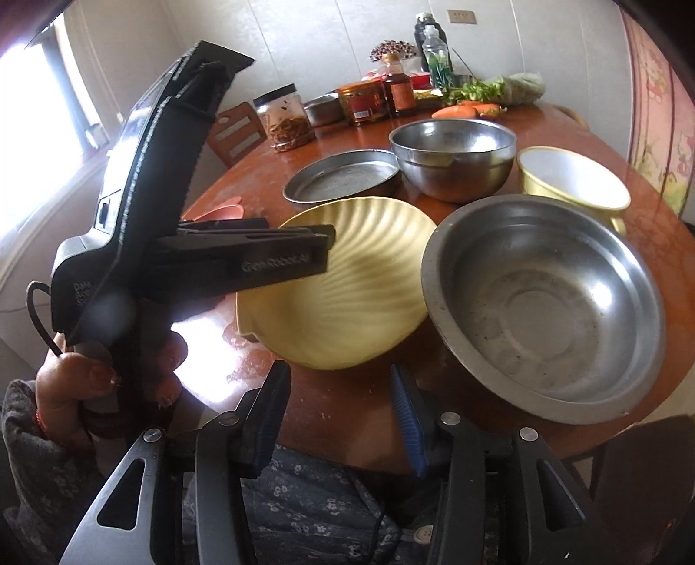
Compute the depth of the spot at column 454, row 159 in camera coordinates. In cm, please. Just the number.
16.6
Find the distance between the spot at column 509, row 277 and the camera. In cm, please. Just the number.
15.1
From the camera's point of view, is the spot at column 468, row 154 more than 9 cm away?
yes
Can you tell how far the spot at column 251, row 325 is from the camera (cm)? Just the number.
15.9
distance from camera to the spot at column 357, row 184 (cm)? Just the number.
29.2
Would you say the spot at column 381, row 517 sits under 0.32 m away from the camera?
yes
